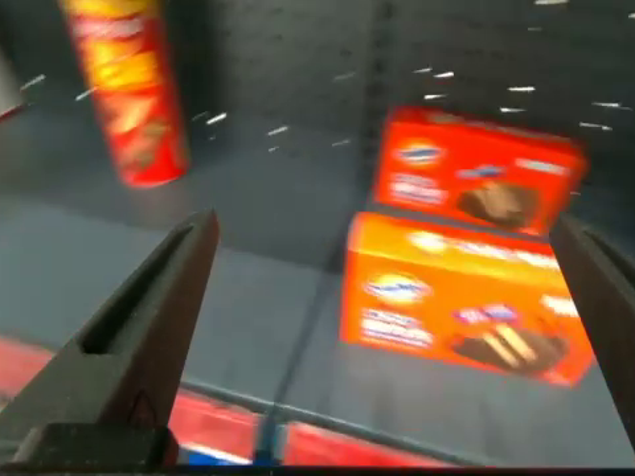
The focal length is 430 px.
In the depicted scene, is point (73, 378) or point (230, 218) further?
point (230, 218)

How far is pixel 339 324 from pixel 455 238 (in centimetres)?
12.5

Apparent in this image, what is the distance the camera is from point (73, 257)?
1.328 feet

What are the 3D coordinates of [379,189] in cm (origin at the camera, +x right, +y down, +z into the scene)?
(6.9, -5.4, 47.9)

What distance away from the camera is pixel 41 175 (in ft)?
1.610

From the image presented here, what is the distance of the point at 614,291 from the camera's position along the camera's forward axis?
0.087 meters

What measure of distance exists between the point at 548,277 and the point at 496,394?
0.105 metres

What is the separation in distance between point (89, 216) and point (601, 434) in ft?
1.558

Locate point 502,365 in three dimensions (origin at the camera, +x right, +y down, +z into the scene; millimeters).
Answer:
(138, 95, 312)

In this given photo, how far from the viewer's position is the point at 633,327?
8.0cm

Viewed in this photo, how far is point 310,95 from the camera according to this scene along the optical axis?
473 millimetres

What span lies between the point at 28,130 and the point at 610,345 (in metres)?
0.637

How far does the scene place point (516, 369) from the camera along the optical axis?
0.311 metres

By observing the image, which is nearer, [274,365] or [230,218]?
[274,365]

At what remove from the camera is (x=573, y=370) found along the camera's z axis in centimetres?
29.7

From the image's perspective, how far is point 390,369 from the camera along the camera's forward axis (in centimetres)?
32.3

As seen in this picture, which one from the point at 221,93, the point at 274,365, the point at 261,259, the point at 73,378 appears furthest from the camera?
the point at 221,93
